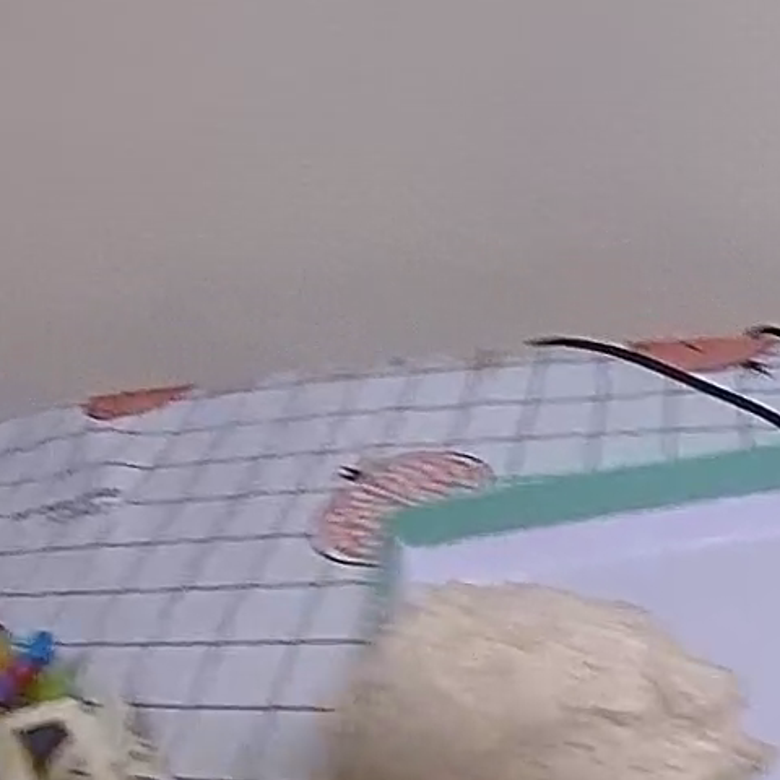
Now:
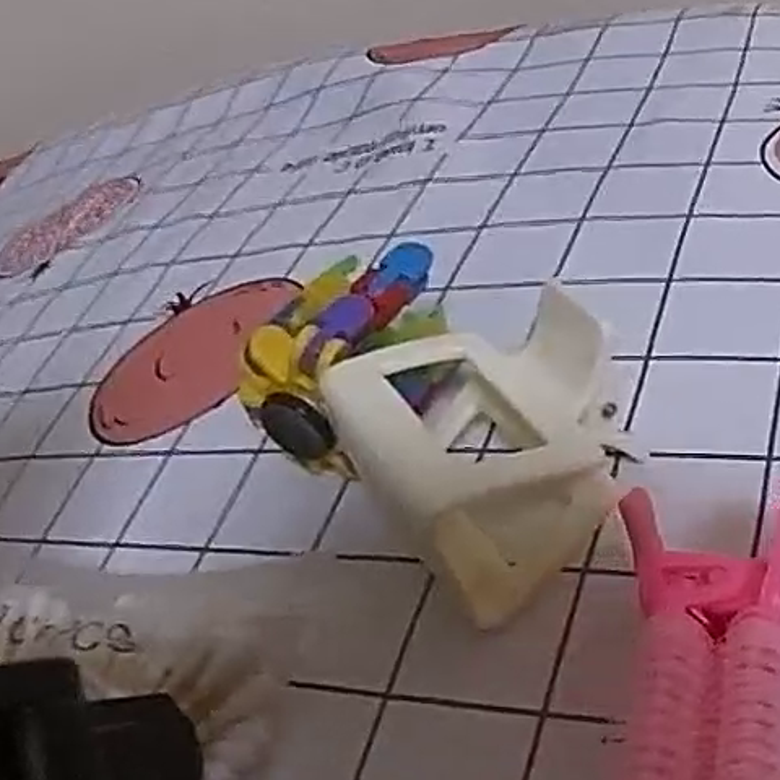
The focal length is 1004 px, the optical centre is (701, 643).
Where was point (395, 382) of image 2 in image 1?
[21, 735]
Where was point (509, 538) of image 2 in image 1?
out of view
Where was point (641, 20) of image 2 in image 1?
[274, 383]
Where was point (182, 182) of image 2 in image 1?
out of view
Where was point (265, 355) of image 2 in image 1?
out of view
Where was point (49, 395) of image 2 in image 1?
out of view
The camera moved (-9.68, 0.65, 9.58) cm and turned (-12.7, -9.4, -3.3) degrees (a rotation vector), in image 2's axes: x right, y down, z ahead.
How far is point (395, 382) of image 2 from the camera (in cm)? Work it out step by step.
In image 1: (21, 735)
Lens distortion: too large to triangulate
Depth by eye ≈ 17.0 cm
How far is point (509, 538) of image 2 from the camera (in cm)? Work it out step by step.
In image 1: out of view, so can't triangulate
Depth by eye ≈ 15.7 cm
